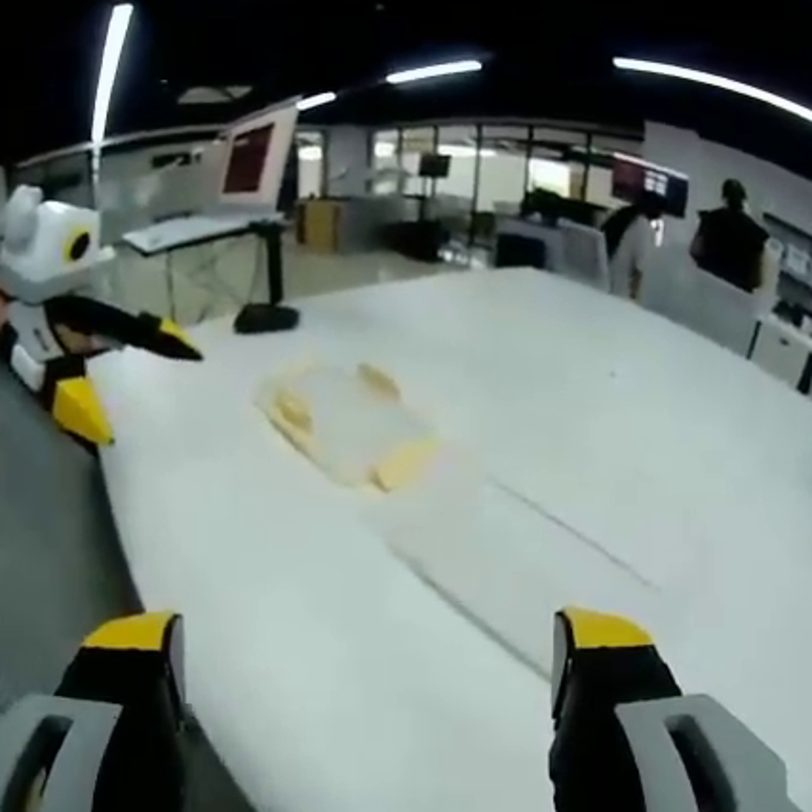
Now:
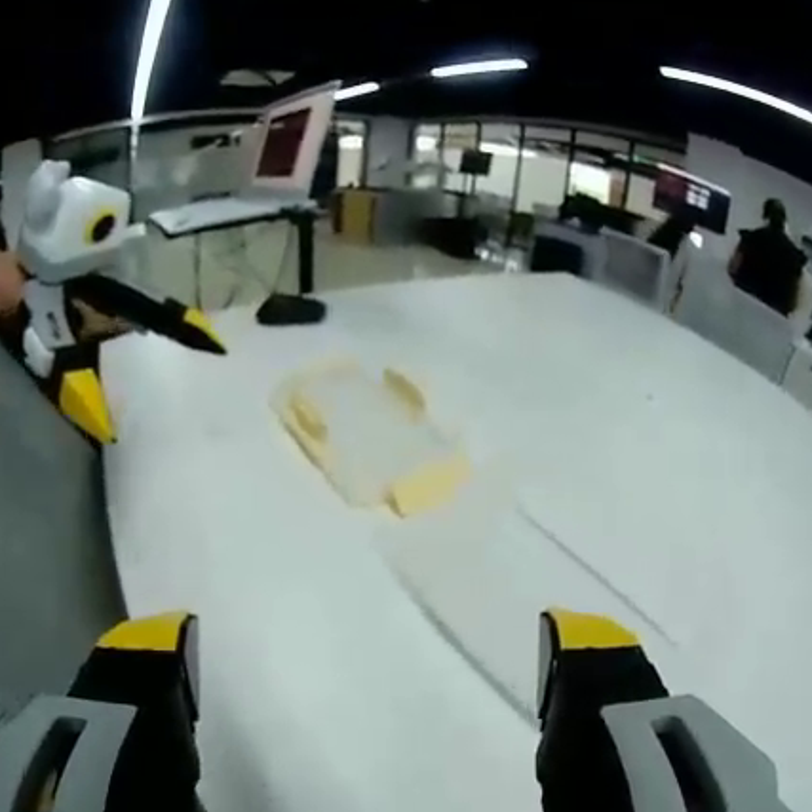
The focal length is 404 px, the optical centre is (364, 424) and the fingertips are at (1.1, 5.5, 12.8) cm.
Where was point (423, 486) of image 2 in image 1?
[404, 464]
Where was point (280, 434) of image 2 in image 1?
[266, 428]
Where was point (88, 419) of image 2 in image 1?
[84, 423]
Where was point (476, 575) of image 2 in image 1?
[464, 540]
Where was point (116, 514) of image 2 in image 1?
[120, 510]
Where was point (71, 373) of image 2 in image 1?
[63, 381]
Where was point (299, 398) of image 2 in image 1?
[285, 395]
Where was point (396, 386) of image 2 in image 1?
[372, 380]
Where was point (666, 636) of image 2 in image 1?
[656, 589]
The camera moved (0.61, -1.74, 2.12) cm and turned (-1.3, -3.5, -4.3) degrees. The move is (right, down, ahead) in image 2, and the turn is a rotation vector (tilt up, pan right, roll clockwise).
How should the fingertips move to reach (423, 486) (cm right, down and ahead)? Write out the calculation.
Match in image 1: (404, 464)
Lens distortion: small
With the camera's turn undone = (404, 464) rotated by (1.3, 3.5, 4.3) degrees = (426, 459)
Parallax in y = 459 - 486 = -27 px
Pixels from centre = 459 - 424 = 35 px
Depth = (focal length * move down - pixels from centre * move ahead) / parallax = (404 * (-1.74) - 35 * 2.12) / (-27) = (-702.96 - 74.2) / (-27) = -777.16 / (-27) = 28.8 cm
Right of the camera = (x - centre x) * depth / focal length = (423 - 364) * 28.8 / 404 = 4.2 cm
Down from the camera = (y - centre y) * depth / focal length = (486 - 424) * 28.8 / 404 = 4.4 cm
From the fingertips = (right, down, depth) - fingertips = (4.2, 4.4, 28.8) - (1.1, 5.5, 12.8) = (3.1, -1.1, 16.0) cm
Between the fingers? no
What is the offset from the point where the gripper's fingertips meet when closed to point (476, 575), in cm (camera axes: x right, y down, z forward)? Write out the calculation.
Match in image 1: (464, 540)
Lens distortion: too large to triangulate
Estimated depth ~ 23.4 cm
Right of the camera ~ 7.0 cm
Down from the camera ~ 9.4 cm
From the fingertips = (right, down, depth) - fingertips = (7.0, 9.4, 23.4) - (1.1, 5.5, 12.8) = (5.9, 3.9, 10.6) cm
Between the fingers? no
